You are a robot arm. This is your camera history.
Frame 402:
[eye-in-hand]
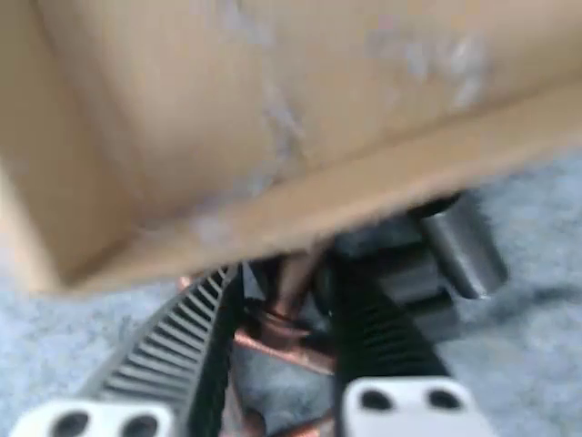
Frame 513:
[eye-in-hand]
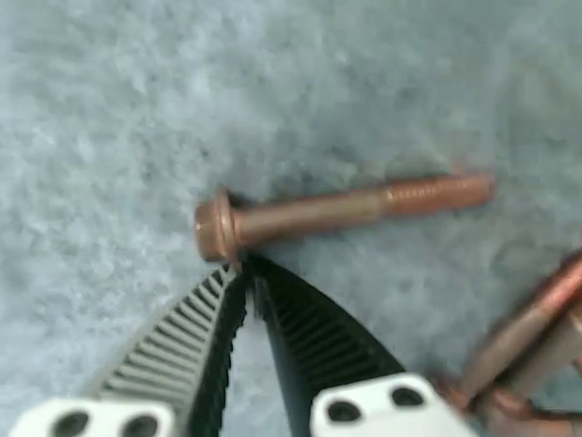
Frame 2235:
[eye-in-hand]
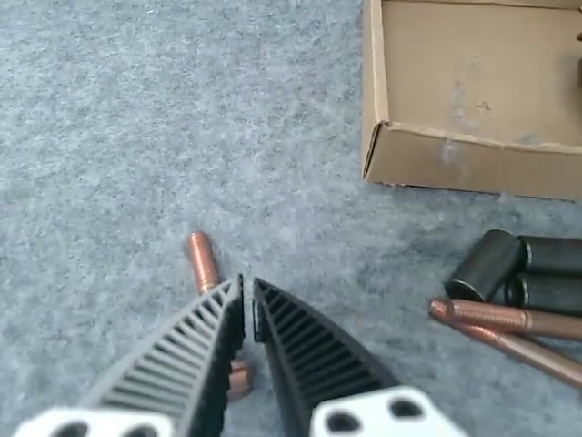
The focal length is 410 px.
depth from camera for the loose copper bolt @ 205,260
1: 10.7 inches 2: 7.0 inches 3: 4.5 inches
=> 2
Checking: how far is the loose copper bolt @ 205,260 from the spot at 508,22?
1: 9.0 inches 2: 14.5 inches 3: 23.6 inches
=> 1
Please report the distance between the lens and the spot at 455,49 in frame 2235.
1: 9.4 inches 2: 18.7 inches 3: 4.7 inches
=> 1
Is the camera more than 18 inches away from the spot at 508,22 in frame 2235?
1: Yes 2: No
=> 2
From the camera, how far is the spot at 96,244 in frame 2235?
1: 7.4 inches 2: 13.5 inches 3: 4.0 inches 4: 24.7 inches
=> 1
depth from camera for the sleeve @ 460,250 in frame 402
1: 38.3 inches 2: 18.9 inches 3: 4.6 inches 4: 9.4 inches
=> 3
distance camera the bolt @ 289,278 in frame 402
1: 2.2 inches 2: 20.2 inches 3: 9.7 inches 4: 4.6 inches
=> 4
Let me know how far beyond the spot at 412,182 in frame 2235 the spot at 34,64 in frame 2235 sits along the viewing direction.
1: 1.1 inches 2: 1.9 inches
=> 2
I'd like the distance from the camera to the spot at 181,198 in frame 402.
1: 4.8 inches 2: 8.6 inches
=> 1
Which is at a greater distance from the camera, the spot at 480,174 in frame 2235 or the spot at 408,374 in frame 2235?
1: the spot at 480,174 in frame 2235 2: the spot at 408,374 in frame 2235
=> 1
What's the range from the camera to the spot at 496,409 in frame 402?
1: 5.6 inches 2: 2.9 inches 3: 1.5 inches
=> 1
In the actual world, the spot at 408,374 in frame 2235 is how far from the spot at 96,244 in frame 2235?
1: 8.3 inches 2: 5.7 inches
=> 2
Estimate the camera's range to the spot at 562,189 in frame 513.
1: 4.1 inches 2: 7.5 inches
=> 1
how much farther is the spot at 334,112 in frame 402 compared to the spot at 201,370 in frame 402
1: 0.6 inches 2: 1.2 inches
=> 2
